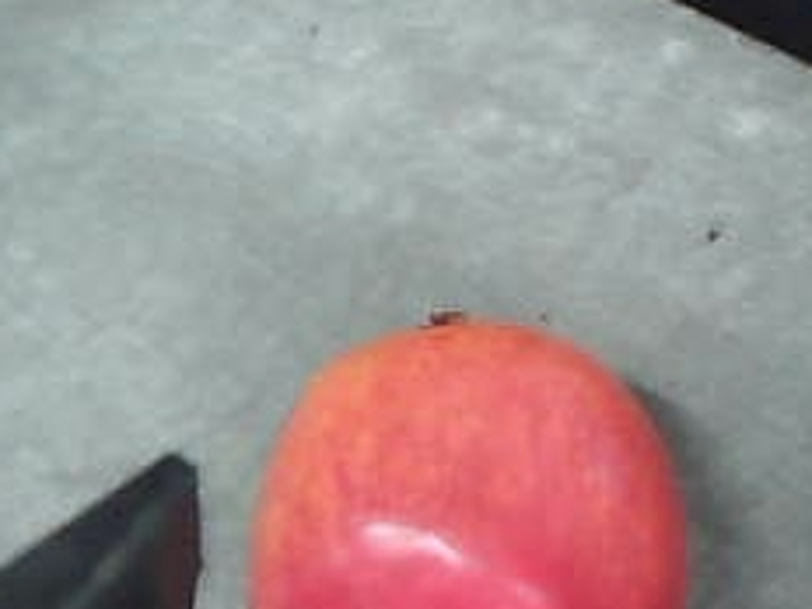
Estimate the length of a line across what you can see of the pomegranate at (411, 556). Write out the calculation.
Physical size ≈ 7.2 cm
Edges: (253, 556), (684, 556)
Size in pixels = 684 - 253 = 431 px
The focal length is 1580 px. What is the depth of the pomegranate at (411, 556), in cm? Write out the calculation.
Distance from the camera = focal length × physical size / size in pixels = 1580 × 7.2 / 431 = 26.4 cm
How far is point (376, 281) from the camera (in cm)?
36.2
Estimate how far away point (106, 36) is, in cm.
41.8
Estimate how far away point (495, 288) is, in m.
0.357
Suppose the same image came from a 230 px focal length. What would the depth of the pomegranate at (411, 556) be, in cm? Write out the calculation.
Distance from the camera = focal length × physical size / size in pixels = 230 × 7.2 / 431 = 3.8 cm
